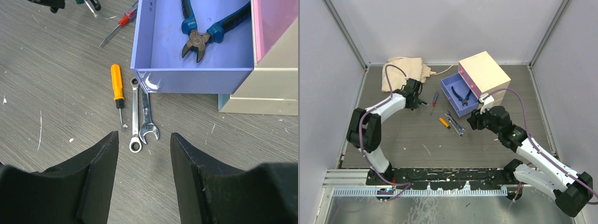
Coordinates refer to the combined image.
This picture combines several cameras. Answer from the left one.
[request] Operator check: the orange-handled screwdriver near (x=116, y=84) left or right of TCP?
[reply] Confirmed: left.
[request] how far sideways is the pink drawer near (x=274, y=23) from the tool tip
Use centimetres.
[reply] 9.1 cm right, roughly.
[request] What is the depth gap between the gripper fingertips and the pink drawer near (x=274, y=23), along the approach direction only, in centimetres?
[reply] 4.6 cm more.
